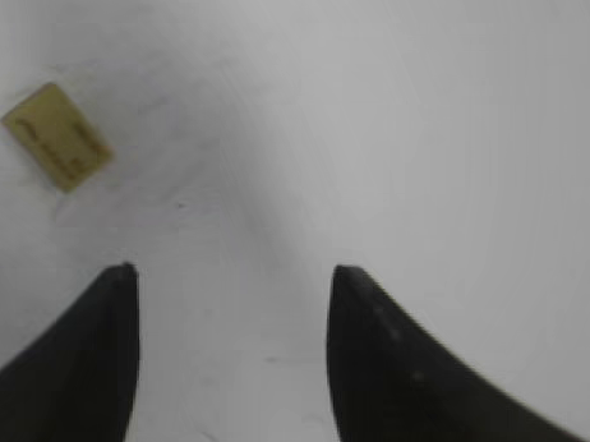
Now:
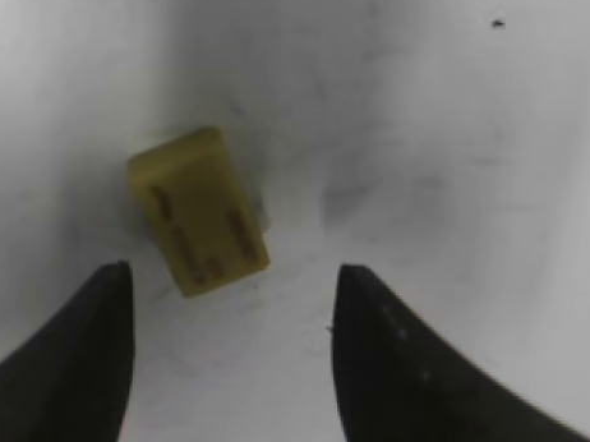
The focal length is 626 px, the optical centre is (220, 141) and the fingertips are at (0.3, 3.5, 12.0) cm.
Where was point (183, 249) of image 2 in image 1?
[51, 157]
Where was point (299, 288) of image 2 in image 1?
[141, 169]
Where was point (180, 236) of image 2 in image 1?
[47, 149]
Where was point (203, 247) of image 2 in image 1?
[65, 153]
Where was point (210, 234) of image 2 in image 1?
[66, 143]
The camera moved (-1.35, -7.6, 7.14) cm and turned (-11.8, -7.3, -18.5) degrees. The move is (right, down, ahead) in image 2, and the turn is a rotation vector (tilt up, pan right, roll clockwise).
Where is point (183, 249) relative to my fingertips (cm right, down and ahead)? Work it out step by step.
In image 1: (51, 157)
Lens distortion: small
Without the rotation = (51, 157) rotated by (11.8, 7.3, 18.5) degrees = (154, -12)
Disparity in y = -12 - 249 = -261 px
Pixels from centre = -12 - 141 = -153 px
Depth = (focal length * move down - pixels from centre * move ahead) / disparity = (626 * (-7.6) - (-153) * 7.14) / (-261) = (-4757.6 - (-1092.42)) / (-261) = -3665.18 / (-261) = 14.0 cm
Right of the camera = (x - centre x) * depth / focal length = (183 - 220) * 14.0 / 626 = -0.8 cm
Down from the camera = (y - centre y) * depth / focal length = (249 - 141) * 14.0 / 626 = 2.4 cm
Offset = (right, down, depth) - fingertips = (-0.8, 2.4, 14.0) - (0.3, 3.5, 12.0) = (-1.1, -1.1, 2.0) cm
Is that point where the fingertips would close? no
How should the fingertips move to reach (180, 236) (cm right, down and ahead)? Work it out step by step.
In image 1: (47, 149)
Lens distortion: small
Without the rotation = (47, 149) rotated by (11.8, 7.3, 18.5) degrees = (153, -21)
Disparity in y = -21 - 236 = -257 px
Pixels from centre = -21 - 141 = -162 px
Depth = (focal length * move down - pixels from centre * move ahead) / disparity = (626 * (-7.6) - (-162) * 7.14) / (-257) = (-4757.6 - (-1156.68)) / (-257) = -3600.92 / (-257) = 14.0 cm
Right of the camera = (x - centre x) * depth / focal length = (180 - 220) * 14.0 / 626 = -0.9 cm
Down from the camera = (y - centre y) * depth / focal length = (236 - 141) * 14.0 / 626 = 2.1 cm
Offset = (right, down, depth) - fingertips = (-0.9, 2.1, 14.0) - (0.3, 3.5, 12.0) = (-1.2, -1.4, 2.0) cm
Is that point where the fingertips would close? no
